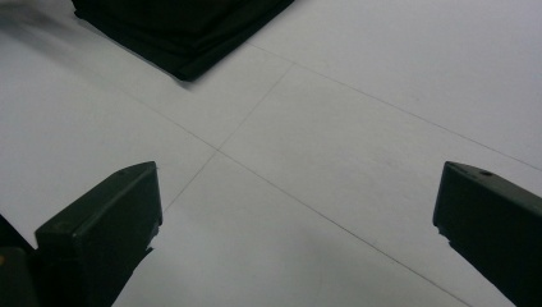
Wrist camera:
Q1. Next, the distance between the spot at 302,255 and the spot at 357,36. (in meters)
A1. 0.180

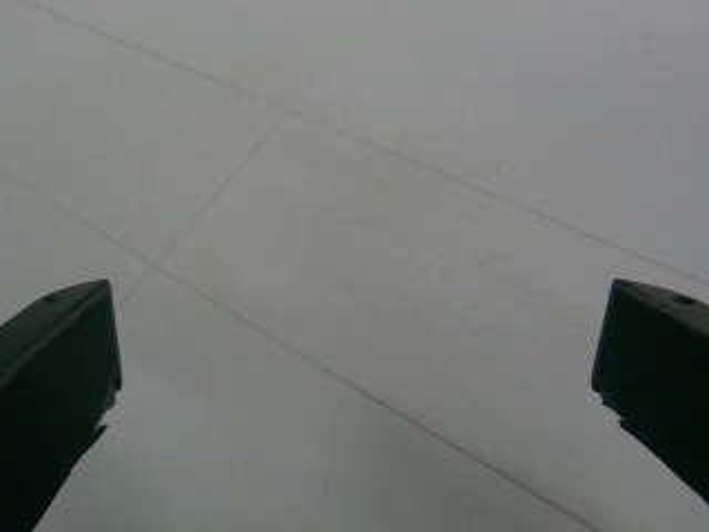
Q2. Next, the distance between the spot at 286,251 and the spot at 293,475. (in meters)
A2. 0.079

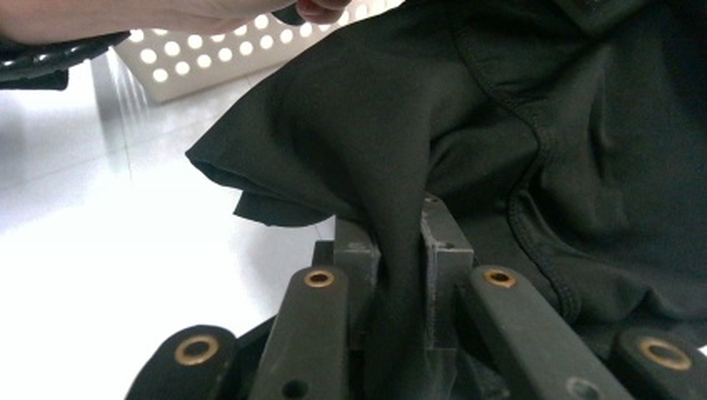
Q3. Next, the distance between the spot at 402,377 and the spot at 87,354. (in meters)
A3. 0.171

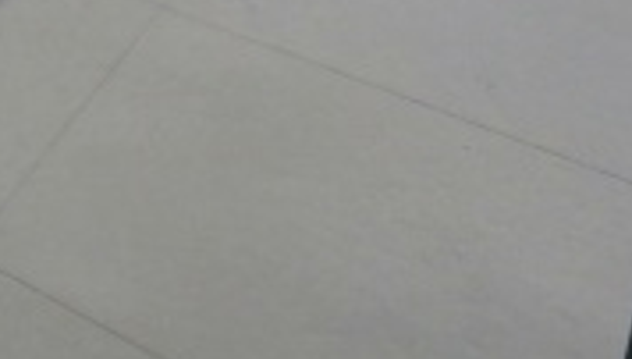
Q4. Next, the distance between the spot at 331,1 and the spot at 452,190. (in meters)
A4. 0.070

